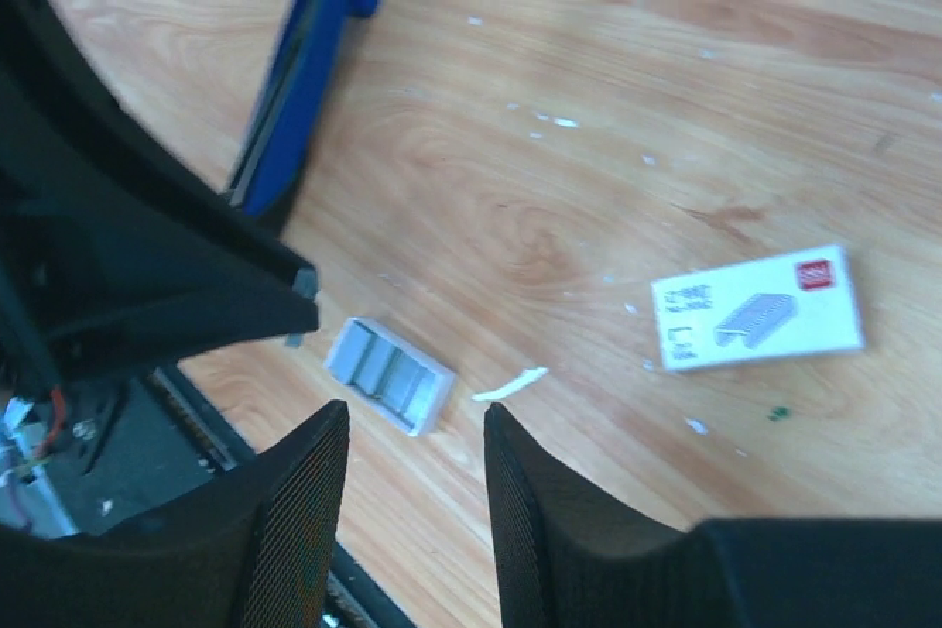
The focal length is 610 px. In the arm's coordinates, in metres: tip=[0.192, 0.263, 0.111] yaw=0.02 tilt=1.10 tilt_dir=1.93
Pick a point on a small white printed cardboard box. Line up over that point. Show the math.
Small white printed cardboard box: pixel (763, 309)
Where the gripper would land: (564, 415)
Offset right in the picture ≈ 0.071 m
Offset up in the picture ≈ 0.032 m
Picture right, in the arm's axes = (cos(yaw), sin(yaw)) = (cos(0.02), sin(0.02)) = (1.000, 0.020)
Picture up, in the arm's axes = (-sin(yaw), cos(yaw)) = (-0.020, 1.000)
Move = offset right × picture right + offset up × picture up = 0.071 × (1.000, 0.020) + 0.032 × (-0.020, 1.000) = (0.070, 0.033) m
Target = tip + move = (0.192, 0.263) + (0.070, 0.033) = (0.262, 0.296) m
Distance to move = √(0.070² + 0.033²) = 0.077 m
Lined up before the move (within 0.02 m)? 0.077 ≥ 0.02, so no
